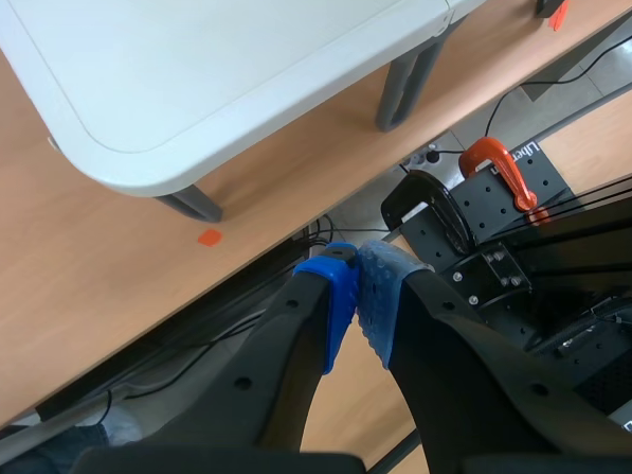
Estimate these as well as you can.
Straight-line distance, the surface at x=357, y=148 to the surface at x=510, y=97: 95.2 centimeters.
From the surface at x=398, y=51 to the surface at x=366, y=398 it is 36.6 centimeters.
The distance between the lens and the surface at x=357, y=148 is 50.0 centimeters.
Comparing the surface at x=366, y=398 and the surface at x=510, y=97, the more distant object is the surface at x=510, y=97.
Looking through the camera, the surface at x=472, y=65 is about 51.2 centimeters away.
Given the surface at x=421, y=212 and the surface at x=398, y=51, the farther one from the lens is the surface at x=421, y=212.
Relative to the camera, the surface at x=6, y=340 sits at a depth of 48.0 centimeters.
